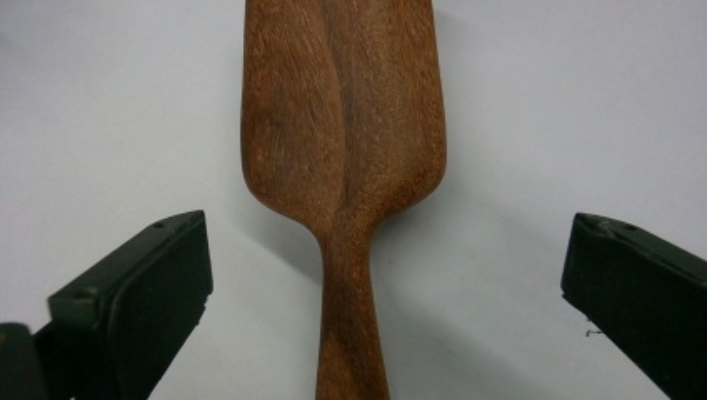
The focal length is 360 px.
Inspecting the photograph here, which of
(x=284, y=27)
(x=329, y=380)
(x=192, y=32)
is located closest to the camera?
(x=329, y=380)

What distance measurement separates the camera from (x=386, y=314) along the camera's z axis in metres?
0.148

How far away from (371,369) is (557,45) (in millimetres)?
182

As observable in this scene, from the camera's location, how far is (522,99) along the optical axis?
178mm

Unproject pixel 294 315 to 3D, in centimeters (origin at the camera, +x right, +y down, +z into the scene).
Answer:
(-2.4, 4.9, 15.1)

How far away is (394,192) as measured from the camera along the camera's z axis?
128 millimetres

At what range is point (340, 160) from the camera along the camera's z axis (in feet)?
0.424

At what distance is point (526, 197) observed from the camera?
0.160 m

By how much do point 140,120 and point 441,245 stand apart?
0.169 meters

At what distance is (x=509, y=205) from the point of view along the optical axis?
160mm

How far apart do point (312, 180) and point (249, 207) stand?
0.054 m

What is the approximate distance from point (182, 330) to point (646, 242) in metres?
0.094

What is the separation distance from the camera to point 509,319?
0.471 feet

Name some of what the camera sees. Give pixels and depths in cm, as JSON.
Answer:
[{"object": "brush handle", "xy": [350, 332], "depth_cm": 12.1}]

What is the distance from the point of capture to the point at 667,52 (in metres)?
0.179

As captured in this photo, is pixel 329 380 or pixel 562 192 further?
pixel 562 192

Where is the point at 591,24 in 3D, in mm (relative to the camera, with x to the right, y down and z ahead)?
(126, -93, 190)

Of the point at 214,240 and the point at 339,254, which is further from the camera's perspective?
the point at 214,240
